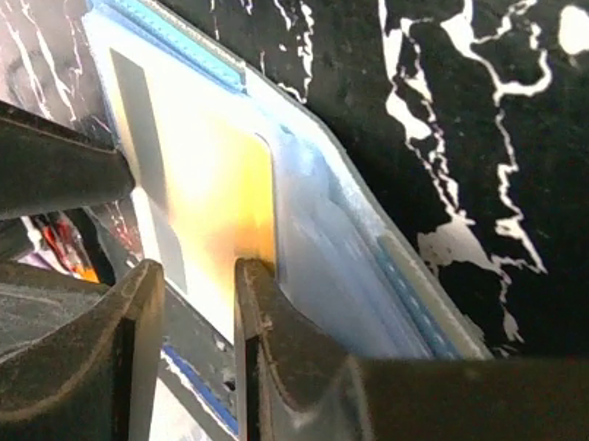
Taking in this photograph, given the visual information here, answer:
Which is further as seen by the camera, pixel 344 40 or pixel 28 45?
pixel 28 45

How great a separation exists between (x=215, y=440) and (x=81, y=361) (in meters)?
0.26

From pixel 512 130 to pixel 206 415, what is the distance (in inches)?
10.46

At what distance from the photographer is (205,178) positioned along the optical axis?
0.14 meters

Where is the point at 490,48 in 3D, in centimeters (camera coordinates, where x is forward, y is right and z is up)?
(7.3, 2.2, 1.9)

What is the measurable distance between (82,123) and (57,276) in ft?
0.32

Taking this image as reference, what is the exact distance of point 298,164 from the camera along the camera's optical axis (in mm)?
111

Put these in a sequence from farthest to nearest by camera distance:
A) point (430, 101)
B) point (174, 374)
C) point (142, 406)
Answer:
point (174, 374)
point (142, 406)
point (430, 101)

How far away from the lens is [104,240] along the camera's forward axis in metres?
0.32

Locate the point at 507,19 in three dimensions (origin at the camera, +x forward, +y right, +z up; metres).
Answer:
(0.070, 0.023, 0.022)

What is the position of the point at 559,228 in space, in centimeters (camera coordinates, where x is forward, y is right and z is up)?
(8.0, 3.2, -0.1)

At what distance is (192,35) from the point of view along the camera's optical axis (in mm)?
121

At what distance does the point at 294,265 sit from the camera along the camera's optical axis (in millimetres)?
130

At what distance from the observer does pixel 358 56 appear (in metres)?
0.09

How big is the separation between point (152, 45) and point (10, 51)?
6.23 inches

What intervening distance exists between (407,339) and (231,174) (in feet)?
0.16

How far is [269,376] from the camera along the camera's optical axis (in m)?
0.08

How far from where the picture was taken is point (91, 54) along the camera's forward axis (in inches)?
7.01

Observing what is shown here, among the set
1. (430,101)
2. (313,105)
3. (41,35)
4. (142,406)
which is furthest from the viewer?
(41,35)

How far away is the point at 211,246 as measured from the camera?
161 millimetres

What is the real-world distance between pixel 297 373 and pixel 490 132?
3.8cm

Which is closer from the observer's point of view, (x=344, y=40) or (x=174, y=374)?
(x=344, y=40)

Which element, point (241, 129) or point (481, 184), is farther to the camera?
point (241, 129)
